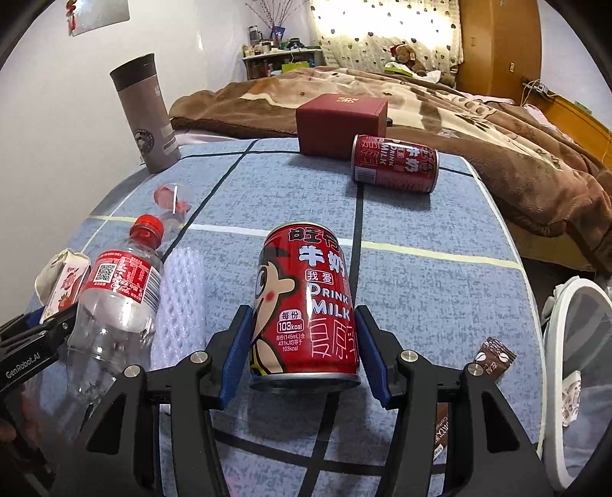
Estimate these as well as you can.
Q1. What is the depth value of point (139, 205)?
A1. Approximately 0.254 meters.

Q2. how far away is point (330, 141) from the camera in this shot
A2. Approximately 0.251 meters.

Q3. what is distance of point (296, 424) to the camera
A3. Approximately 0.099 meters.

Q4. Distance between point (217, 139) and point (296, 424) please
A4. Approximately 0.541 meters.

Q5. What depth does the camera see point (254, 181) at?
A5. Approximately 0.252 meters.

